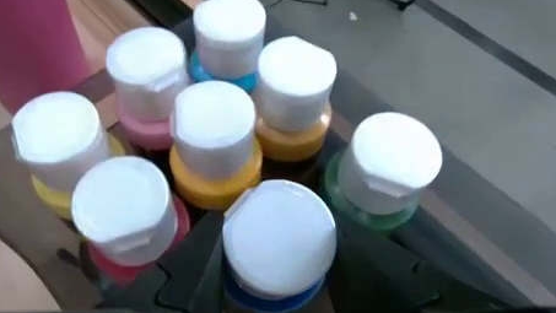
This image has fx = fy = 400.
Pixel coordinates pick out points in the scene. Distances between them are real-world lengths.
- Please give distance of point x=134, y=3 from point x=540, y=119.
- 150.4 cm.
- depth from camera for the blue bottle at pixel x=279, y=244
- 9.0 cm.
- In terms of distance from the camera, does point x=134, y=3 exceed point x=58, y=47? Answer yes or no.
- Yes.
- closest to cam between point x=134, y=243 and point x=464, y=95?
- Point x=134, y=243.
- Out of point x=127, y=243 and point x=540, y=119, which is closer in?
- Point x=127, y=243.
